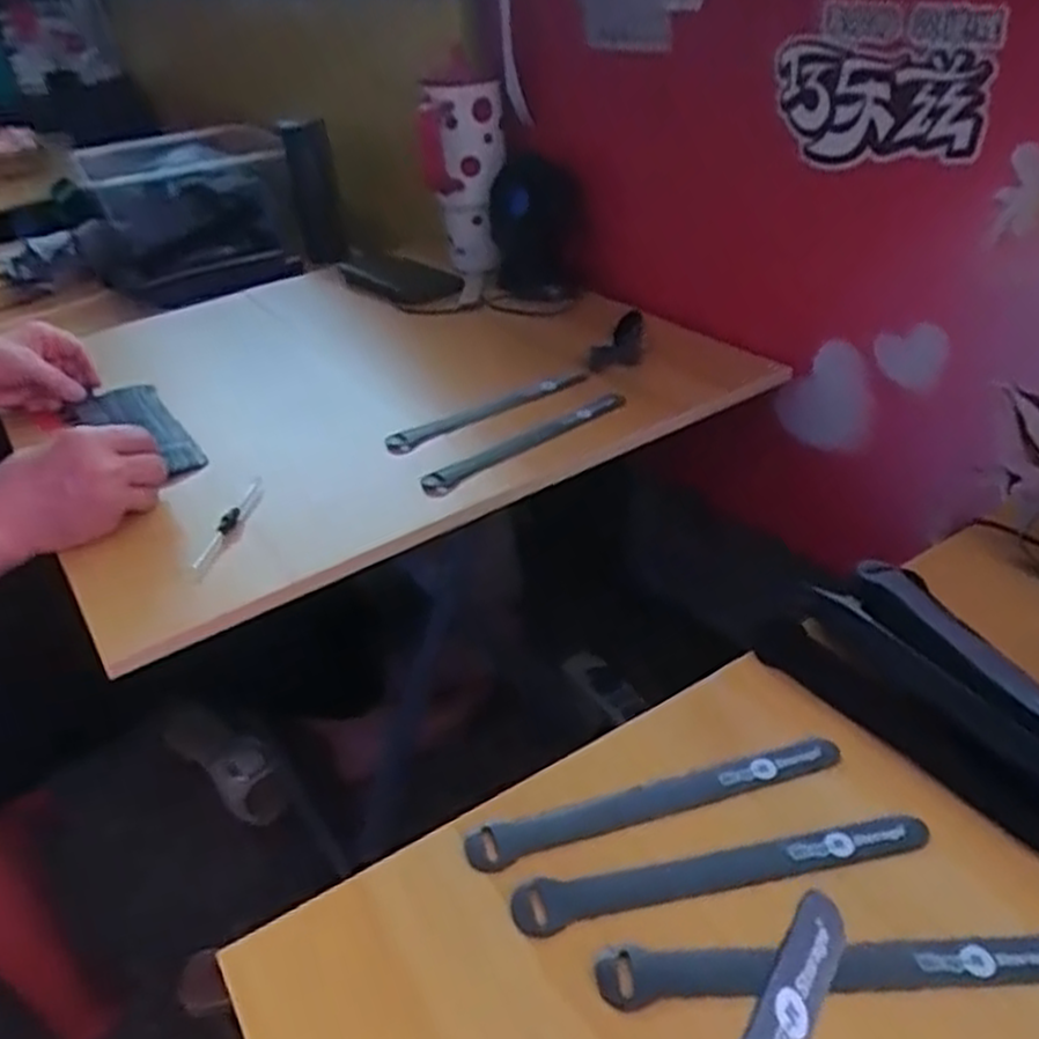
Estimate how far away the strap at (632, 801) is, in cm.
45.6
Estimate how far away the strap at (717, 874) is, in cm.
42.0
